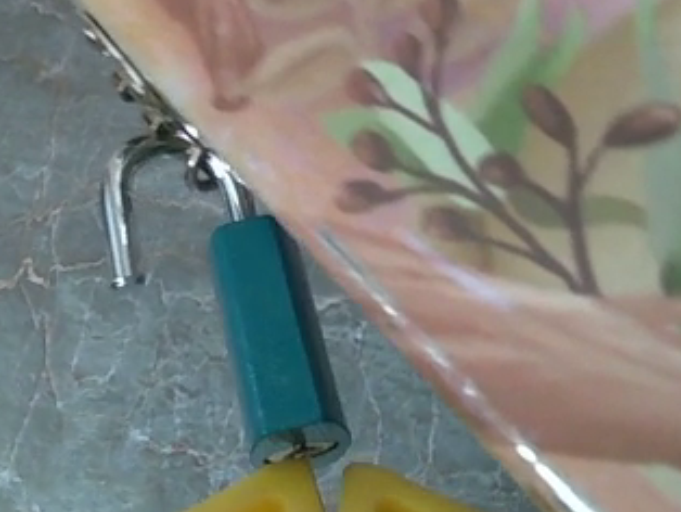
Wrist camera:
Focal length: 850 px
Input: From the camera, how far is the tiny teal-bodied padlock @ (278,341)?
Output: I'd say 0.098 m.
Input: is the spot at pixel (24,452) further away than 0.1 m from cam
Output: Yes.
Input: Out of the spot at pixel (42,278) and the spot at pixel (250,252), which is closer in?
Output: That's the spot at pixel (250,252).
